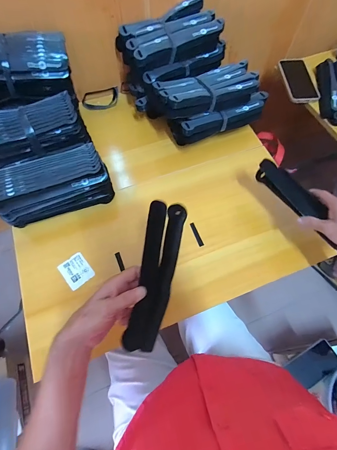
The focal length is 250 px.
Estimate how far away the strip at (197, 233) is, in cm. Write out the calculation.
Endpoints: (191, 222), (202, 246)
Actual size ~ 5.3 cm
Size in the image = sqrt((202 - 191)**2 + (246 - 222)**2) = 26 px
Depth = focal length * actual size / size in the image = 250 * 5.3 / 26 = 51.0 cm
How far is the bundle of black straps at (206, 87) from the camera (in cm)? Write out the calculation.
Endpoints: (153, 104), (259, 77)
Actual size ~ 23.9 cm
Size in the image = sqrt((259 - 153)**2 + (104 - 77)**2) = 109 px
Depth = focal length * actual size / size in the image = 250 * 23.9 / 109 = 54.8 cm
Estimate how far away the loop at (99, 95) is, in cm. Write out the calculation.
Endpoints: (82, 104), (118, 96)
Actual size ~ 9.7 cm
Size in the image = sqrt((118 - 82)**2 + (104 - 96)**2) = 37 px
Depth = focal length * actual size / size in the image = 250 * 9.7 / 37 = 65.5 cm
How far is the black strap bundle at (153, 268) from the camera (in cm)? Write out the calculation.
Endpoints: (170, 205), (139, 351)
Actual size ~ 20.4 cm
Size in the image = sqrt((170 - 139)**2 + (351 - 205)**2) = 149 px
Depth = focal length * actual size / size in the image = 250 * 20.4 / 149 = 34.2 cm
